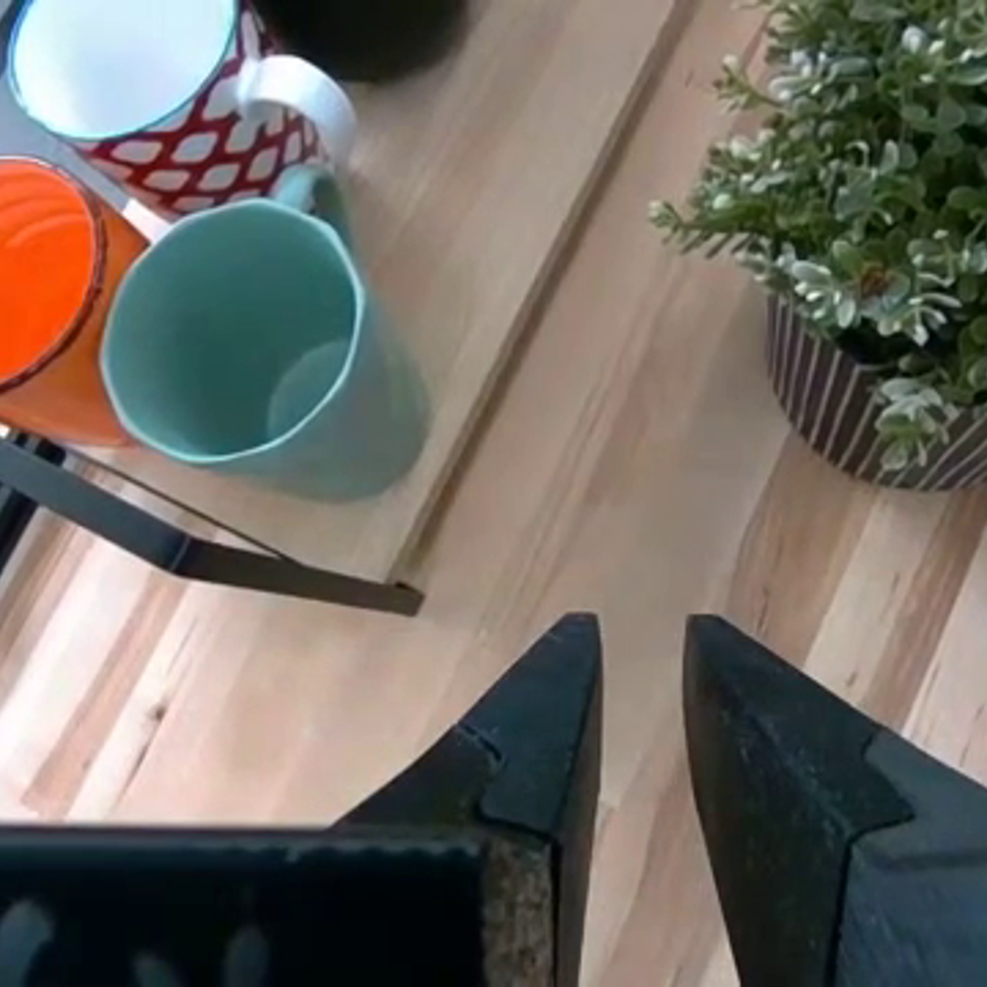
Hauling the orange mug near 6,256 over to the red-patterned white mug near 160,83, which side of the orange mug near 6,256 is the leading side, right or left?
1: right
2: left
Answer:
1
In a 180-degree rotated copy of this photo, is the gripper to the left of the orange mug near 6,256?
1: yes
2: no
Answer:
1
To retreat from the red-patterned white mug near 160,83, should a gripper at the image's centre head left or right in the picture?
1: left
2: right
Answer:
2
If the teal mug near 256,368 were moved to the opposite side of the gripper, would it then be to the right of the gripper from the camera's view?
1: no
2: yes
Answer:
2
